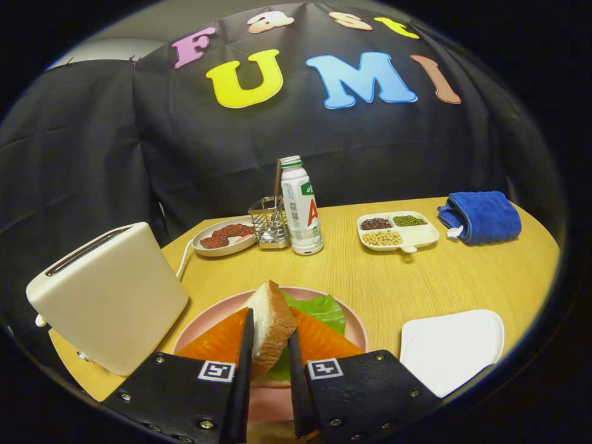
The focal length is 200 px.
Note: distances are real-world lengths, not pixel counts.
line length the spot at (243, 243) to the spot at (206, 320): 0.244 metres.
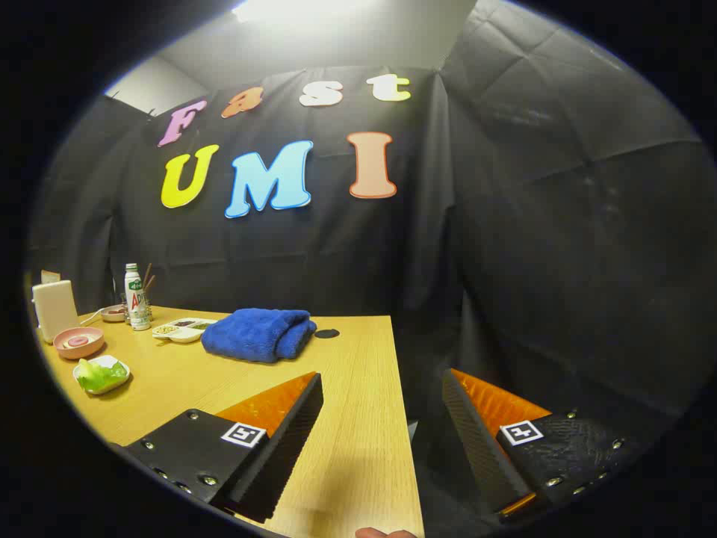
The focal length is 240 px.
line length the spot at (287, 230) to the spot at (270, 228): 0.060 metres.
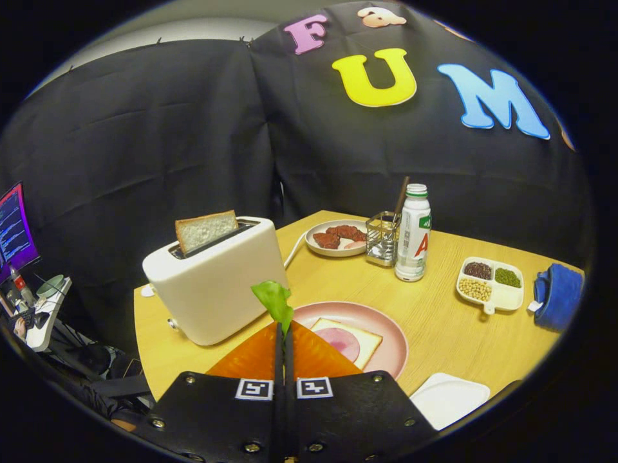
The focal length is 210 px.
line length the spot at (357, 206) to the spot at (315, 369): 0.755 metres.
